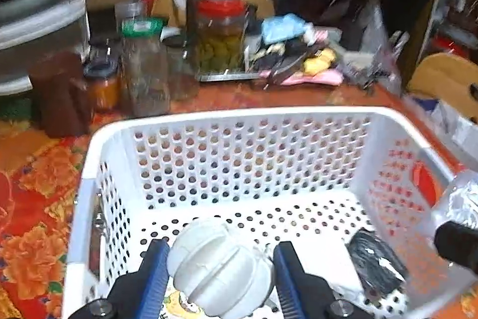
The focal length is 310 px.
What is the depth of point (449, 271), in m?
0.211
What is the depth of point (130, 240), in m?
0.300
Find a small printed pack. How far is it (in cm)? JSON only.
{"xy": [179, 312], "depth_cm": 25.1}
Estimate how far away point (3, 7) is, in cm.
37.3
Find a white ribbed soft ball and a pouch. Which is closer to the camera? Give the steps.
White ribbed soft ball: at (220, 276), depth ≈ 10.3 cm
Pouch: at (463, 199), depth ≈ 12.9 cm
Depths: 10.3 < 12.9
Answer: white ribbed soft ball
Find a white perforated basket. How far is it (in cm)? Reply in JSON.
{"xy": [229, 116], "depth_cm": 28.0}
